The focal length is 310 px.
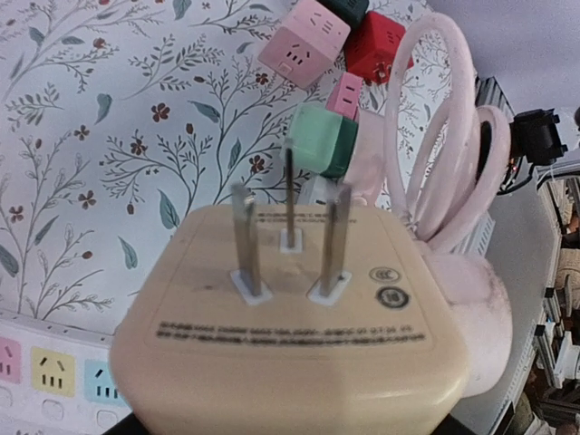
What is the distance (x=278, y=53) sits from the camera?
0.263m

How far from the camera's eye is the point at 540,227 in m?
0.591

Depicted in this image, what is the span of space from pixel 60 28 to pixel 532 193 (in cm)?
88.5

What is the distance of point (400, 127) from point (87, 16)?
37.1 cm

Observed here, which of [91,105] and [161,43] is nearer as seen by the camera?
[91,105]

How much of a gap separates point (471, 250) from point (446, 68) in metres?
0.308

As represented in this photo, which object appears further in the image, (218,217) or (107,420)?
(107,420)

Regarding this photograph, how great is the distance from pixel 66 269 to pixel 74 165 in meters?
0.080

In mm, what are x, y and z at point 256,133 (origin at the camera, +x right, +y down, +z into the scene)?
(-27, -72, 273)

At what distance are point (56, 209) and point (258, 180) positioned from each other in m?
0.172

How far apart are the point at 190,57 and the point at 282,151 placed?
0.408 ft

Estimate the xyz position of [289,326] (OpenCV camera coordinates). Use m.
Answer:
(0.000, 0.016, 0.042)

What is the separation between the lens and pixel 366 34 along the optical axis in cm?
29.5

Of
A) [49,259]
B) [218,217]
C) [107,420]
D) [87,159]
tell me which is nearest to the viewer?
[218,217]

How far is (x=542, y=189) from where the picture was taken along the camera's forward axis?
623mm

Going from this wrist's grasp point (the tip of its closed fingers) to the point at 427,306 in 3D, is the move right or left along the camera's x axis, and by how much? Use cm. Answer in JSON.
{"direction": "right", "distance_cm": 2.2}

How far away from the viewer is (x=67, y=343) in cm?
16.0

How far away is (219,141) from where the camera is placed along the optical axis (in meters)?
0.257

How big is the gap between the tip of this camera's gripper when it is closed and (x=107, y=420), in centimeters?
17.6

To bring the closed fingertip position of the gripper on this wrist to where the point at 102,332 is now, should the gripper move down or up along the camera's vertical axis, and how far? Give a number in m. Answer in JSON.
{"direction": "down", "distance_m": 0.038}

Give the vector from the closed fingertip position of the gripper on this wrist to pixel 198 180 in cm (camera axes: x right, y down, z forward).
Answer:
(-7.3, -7.9, 15.2)

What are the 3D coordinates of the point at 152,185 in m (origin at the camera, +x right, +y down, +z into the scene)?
(-0.106, -0.022, 0.228)

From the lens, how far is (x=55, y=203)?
0.625 ft

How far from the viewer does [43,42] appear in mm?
187

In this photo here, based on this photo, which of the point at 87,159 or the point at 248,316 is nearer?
the point at 248,316

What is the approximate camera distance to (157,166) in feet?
0.757

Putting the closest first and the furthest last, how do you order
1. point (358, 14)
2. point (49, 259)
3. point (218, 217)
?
1. point (218, 217)
2. point (49, 259)
3. point (358, 14)
